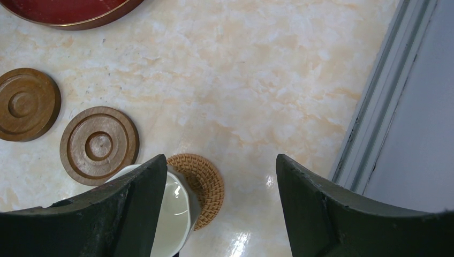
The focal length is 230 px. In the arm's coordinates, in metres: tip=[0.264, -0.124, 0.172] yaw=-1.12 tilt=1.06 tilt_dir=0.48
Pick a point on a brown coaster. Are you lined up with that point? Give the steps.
Brown coaster: pixel (199, 171)
Going straight down, the gripper lands at: (230, 168)
Gap right in the picture ≈ -0.040 m
Gap up in the picture ≈ -0.005 m
Picture right, in the arm's axes = (cos(yaw), sin(yaw)) = (cos(-1.12), sin(-1.12)) = (0.436, -0.900)
Picture up, in the arm's axes = (-sin(yaw), cos(yaw)) = (0.900, 0.436)
Move = gap right × picture right + gap up × picture up = -0.040 × (0.436, -0.900) + (-0.005) × (0.900, 0.436) = (-0.022, 0.034) m
New position = tip + move = (0.264, -0.124) + (-0.022, 0.034) = (0.242, -0.090) m
Distance to move = √((-0.022)² + 0.034²) = 0.040 m
Lined up (within 0.02 m)? 0.040 ≥ 0.02, so no
